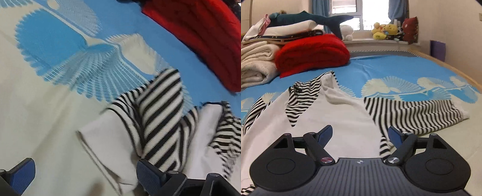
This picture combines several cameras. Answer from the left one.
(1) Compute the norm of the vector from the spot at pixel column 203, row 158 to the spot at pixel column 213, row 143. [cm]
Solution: ~5.1 cm.
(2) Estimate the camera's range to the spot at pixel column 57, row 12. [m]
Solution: ~0.375 m.
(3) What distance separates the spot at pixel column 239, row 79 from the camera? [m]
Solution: ~0.728 m.
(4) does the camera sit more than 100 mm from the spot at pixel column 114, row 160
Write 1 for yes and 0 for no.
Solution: 1
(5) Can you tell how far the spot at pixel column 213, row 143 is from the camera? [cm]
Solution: ~37.0 cm.
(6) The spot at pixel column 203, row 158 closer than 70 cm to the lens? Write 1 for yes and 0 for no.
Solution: 1
